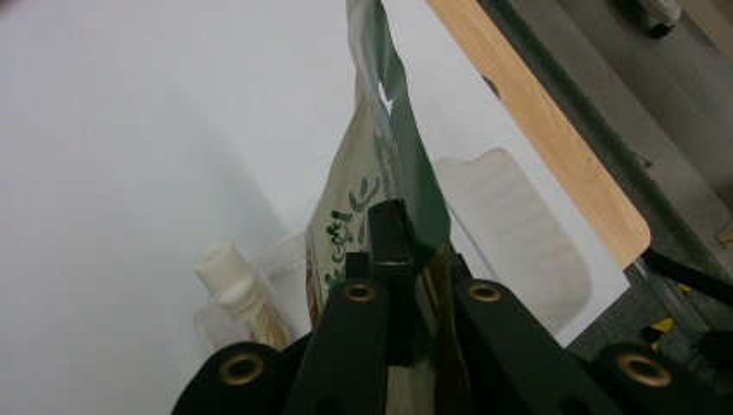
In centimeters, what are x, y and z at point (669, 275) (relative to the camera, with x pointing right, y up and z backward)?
(89.2, -19.8, -108.7)

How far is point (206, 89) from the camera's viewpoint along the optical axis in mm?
332

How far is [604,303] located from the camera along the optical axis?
1.175 feet

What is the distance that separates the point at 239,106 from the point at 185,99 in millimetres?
45

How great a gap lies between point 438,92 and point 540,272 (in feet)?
0.672

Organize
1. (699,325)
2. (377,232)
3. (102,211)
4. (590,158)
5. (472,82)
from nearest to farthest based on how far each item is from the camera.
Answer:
(377,232)
(102,211)
(472,82)
(590,158)
(699,325)

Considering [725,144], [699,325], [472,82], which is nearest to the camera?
[472,82]

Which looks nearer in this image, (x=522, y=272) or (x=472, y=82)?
(x=522, y=272)

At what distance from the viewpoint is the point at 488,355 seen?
5.9 centimetres

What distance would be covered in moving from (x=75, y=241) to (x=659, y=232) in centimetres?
147.1

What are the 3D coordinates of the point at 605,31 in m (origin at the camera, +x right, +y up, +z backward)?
(0.926, 0.677, -1.429)

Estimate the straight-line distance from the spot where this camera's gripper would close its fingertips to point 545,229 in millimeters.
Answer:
205

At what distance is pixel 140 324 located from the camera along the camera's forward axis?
0.869ft

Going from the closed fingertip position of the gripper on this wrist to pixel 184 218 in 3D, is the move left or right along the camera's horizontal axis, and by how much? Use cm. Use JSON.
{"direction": "left", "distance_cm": 15.1}

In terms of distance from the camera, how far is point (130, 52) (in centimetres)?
32.6

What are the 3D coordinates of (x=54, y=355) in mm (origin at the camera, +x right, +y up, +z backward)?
(-207, -98, -249)

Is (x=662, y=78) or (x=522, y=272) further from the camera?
(x=662, y=78)

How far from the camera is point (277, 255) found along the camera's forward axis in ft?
0.988

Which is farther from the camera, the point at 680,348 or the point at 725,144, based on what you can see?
the point at 725,144

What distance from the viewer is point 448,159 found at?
304mm

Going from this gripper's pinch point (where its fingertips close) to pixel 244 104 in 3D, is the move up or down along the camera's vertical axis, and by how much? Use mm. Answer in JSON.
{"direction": "up", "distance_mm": 101}

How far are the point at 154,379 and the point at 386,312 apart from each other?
260mm

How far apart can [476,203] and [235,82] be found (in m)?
0.240

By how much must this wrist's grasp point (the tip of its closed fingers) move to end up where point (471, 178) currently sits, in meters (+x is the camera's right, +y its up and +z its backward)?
(0.078, 0.032, -0.194)

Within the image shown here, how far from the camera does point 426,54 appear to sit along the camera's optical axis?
401mm

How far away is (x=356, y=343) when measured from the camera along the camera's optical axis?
60 mm

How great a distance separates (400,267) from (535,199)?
0.734 ft
